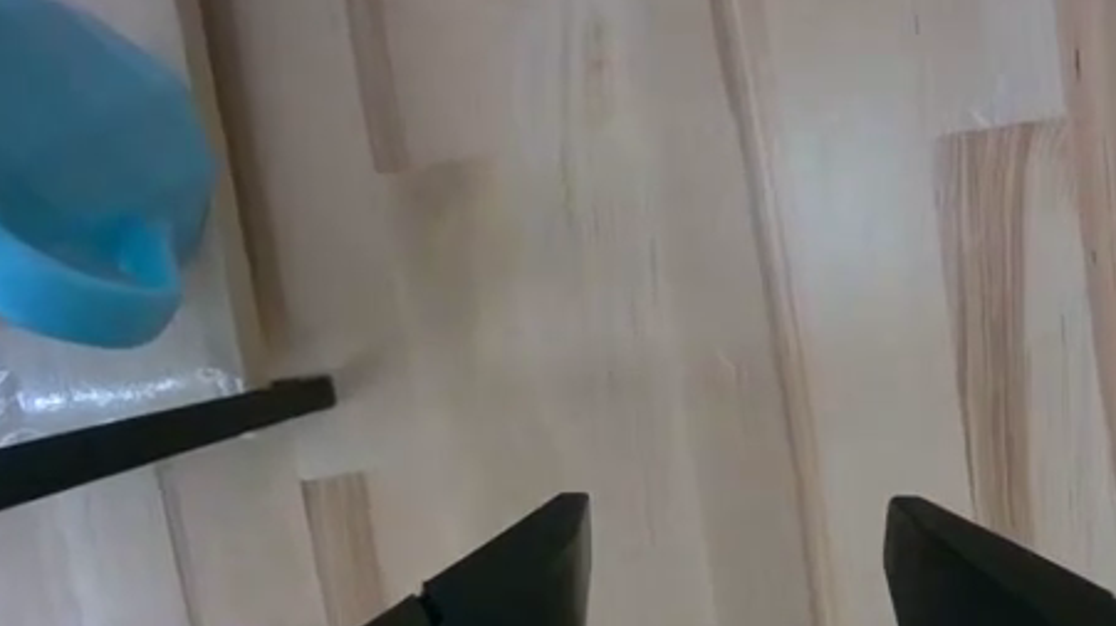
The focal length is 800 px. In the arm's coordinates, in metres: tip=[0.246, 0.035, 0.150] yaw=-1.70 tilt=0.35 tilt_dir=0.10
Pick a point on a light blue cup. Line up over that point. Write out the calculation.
Light blue cup: at (43, 169)
Going straight down, the gripper lands at: (740, 443)
Error right in the image ≈ -0.136 m
Error up in the image ≈ 0.063 m
Image right, in the arm's axes = (cos(yaw), sin(yaw)) = (cos(-1.70), sin(-1.70)) = (-0.129, -0.992)
Image up, in the arm's axes = (-sin(yaw), cos(yaw)) = (0.992, -0.129)
Move = error right × image right + error up × image up = -0.136 × (-0.129, -0.992) + 0.063 × (0.992, -0.129) = (0.080, 0.127) m
New position = tip + move = (0.246, 0.035) + (0.080, 0.127) = (0.326, 0.162) m
Distance to move = √(0.080² + 0.127²) = 0.150 m
Lined up already (within 0.02 m)? 0.150 ≥ 0.02, so no
